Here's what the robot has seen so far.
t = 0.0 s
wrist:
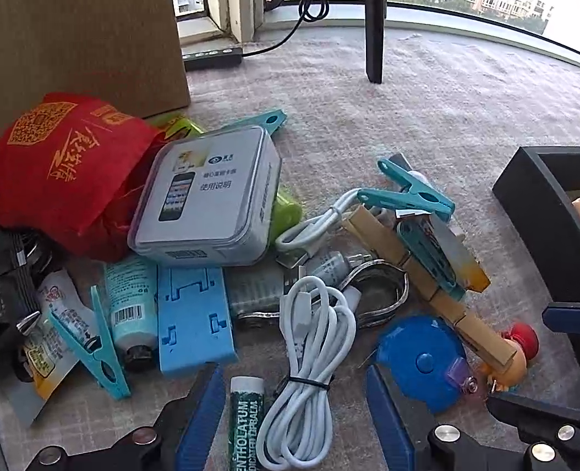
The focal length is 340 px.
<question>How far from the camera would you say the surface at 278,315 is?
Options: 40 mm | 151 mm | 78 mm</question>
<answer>151 mm</answer>
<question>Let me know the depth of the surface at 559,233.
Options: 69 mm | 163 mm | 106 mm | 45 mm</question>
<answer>163 mm</answer>
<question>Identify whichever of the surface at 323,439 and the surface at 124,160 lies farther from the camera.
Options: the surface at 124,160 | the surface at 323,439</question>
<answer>the surface at 124,160</answer>
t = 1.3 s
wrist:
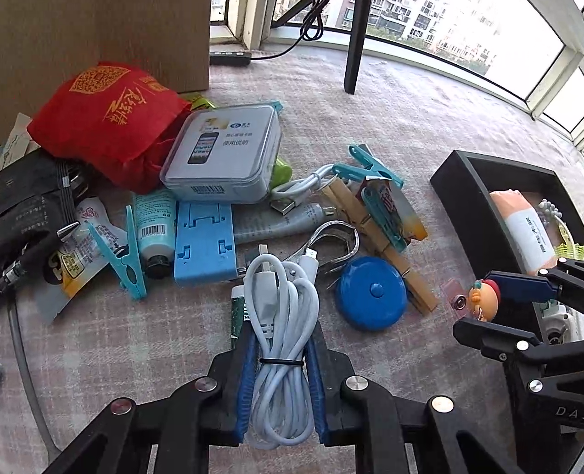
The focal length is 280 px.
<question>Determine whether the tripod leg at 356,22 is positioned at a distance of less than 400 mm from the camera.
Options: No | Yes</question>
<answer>Yes</answer>
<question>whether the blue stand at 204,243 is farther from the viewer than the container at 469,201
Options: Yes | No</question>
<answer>No</answer>
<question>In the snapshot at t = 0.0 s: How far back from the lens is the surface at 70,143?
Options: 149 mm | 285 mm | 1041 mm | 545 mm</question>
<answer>149 mm</answer>
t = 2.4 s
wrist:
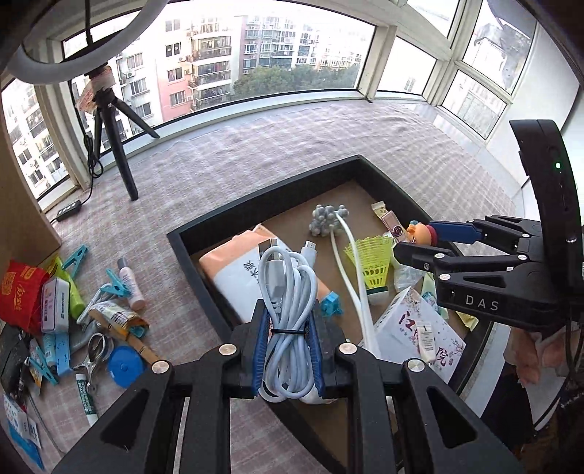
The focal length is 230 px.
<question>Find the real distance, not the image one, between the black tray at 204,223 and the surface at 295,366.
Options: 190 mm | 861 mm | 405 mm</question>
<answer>190 mm</answer>
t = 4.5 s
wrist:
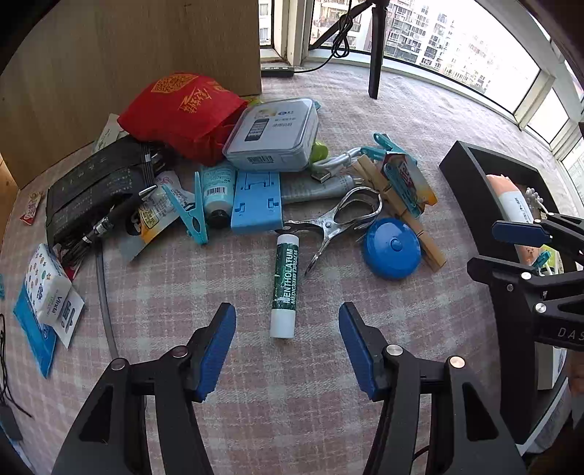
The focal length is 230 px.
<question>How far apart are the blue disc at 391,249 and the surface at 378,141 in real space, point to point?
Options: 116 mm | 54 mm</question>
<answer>116 mm</answer>
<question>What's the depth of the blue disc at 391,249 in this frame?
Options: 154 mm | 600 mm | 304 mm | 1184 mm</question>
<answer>154 mm</answer>
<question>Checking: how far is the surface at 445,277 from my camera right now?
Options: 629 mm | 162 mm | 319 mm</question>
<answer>162 mm</answer>
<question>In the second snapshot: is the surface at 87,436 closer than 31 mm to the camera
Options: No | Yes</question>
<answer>No</answer>
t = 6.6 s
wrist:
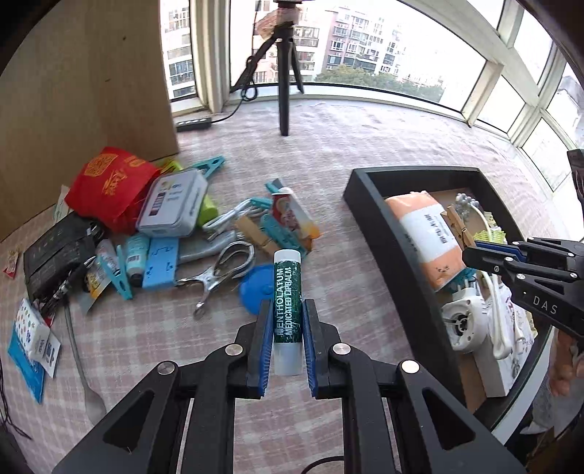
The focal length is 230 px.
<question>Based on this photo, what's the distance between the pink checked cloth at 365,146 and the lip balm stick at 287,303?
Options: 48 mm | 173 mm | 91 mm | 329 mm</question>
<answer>329 mm</answer>
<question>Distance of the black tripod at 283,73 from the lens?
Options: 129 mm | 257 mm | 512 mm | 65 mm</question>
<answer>257 mm</answer>
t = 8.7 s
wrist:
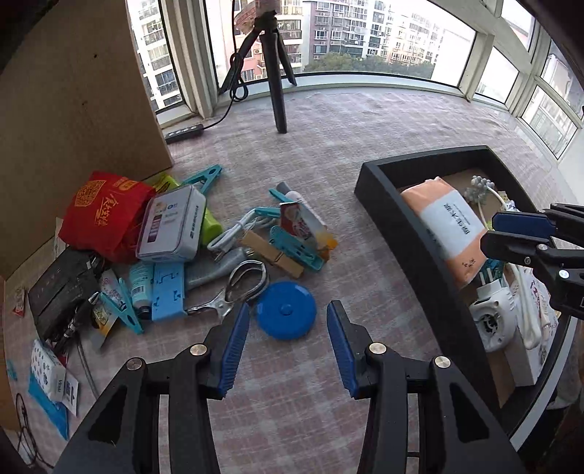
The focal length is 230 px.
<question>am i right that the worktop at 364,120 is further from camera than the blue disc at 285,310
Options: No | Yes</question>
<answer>Yes</answer>
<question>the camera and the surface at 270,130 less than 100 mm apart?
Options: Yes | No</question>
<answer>No</answer>
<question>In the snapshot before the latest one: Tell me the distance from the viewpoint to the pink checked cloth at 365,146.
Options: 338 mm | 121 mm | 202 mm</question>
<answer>338 mm</answer>
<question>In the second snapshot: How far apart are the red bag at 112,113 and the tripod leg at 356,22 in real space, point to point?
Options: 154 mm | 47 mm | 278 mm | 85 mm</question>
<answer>278 mm</answer>
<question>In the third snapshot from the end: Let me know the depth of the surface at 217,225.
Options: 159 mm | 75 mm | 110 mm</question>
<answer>159 mm</answer>
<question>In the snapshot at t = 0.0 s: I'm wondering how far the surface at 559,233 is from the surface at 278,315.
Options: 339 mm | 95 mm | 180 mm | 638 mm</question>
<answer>180 mm</answer>
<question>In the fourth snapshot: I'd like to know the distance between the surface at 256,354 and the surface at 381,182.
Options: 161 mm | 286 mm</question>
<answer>161 mm</answer>
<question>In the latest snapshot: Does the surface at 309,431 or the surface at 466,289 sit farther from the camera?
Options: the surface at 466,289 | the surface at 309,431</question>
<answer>the surface at 466,289</answer>
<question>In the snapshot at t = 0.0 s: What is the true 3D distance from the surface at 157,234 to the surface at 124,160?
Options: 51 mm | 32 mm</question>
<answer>51 mm</answer>
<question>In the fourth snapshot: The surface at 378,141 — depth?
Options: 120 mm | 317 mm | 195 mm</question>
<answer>195 mm</answer>
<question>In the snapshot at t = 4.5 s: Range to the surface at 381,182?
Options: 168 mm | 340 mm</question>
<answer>168 mm</answer>
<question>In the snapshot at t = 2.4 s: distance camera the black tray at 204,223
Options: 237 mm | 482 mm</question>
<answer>237 mm</answer>
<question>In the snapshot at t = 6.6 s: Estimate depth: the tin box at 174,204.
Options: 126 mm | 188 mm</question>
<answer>188 mm</answer>
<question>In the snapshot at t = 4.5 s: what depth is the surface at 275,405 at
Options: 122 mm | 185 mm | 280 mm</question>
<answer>122 mm</answer>
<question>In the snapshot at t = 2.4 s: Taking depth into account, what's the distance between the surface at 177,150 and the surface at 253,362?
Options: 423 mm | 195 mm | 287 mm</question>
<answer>423 mm</answer>
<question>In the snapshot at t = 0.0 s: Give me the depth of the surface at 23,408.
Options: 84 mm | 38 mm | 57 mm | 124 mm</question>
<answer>124 mm</answer>
